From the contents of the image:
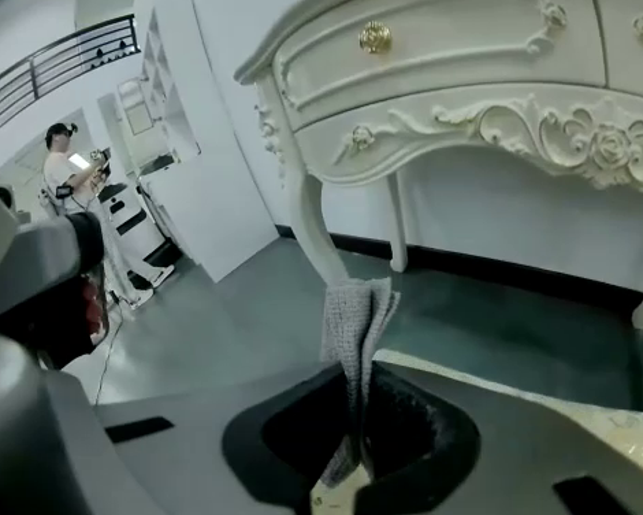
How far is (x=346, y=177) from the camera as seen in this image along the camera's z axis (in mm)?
277

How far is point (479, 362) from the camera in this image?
0.453m

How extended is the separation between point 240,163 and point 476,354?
161.6 centimetres

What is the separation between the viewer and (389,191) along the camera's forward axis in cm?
63.9

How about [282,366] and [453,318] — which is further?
[282,366]

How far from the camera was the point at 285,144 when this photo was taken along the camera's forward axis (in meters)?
0.358

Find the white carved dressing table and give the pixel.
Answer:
(515,44)

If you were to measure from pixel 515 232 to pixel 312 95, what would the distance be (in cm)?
68.0

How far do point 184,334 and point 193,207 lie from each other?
75.6 cm

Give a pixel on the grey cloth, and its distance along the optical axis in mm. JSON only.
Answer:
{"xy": [357, 310], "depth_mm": 104}

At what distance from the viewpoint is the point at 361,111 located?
0.678 ft

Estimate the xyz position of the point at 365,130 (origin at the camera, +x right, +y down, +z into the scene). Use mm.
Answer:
(47, -147, 213)

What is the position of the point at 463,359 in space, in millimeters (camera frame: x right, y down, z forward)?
(412, 311, 485)

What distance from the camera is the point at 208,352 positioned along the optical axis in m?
0.932

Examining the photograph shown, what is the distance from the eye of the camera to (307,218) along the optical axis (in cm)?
43.1

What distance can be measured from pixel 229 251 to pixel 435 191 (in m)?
1.312

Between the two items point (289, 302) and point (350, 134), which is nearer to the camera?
point (350, 134)

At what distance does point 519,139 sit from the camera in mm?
119

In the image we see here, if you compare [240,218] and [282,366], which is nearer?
[282,366]
